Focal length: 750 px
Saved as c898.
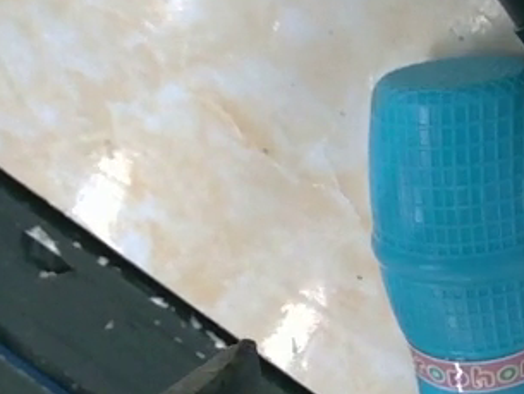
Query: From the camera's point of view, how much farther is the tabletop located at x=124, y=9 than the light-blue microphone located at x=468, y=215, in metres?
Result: ~0.073 metres
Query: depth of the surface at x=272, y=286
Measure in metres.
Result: ~0.229 metres
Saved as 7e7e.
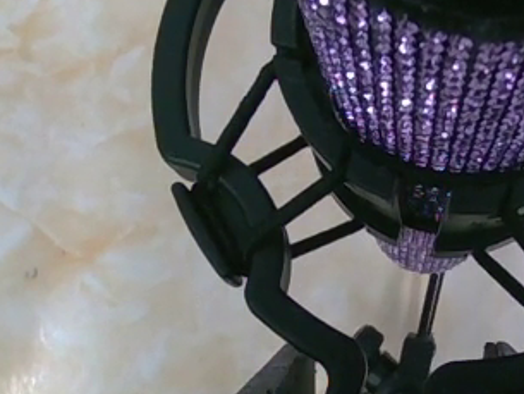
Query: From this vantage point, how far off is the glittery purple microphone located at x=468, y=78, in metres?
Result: ~0.086 metres
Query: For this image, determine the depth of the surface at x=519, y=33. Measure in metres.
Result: ~0.076 metres
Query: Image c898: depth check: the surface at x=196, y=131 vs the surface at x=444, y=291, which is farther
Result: the surface at x=196, y=131
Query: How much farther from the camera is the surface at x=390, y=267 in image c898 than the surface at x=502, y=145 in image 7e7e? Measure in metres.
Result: 0.059 metres
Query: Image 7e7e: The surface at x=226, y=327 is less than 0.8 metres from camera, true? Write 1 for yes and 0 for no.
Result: 1
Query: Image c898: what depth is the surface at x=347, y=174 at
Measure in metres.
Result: ~0.203 metres
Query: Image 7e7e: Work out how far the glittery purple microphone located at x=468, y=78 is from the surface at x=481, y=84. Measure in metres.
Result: ~0.002 metres
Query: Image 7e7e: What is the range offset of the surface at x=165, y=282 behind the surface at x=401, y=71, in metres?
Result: ~0.248 metres
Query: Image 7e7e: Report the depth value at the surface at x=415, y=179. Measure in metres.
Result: ~0.114 metres
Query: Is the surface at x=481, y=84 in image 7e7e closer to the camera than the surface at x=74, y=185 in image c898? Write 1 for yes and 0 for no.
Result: 1
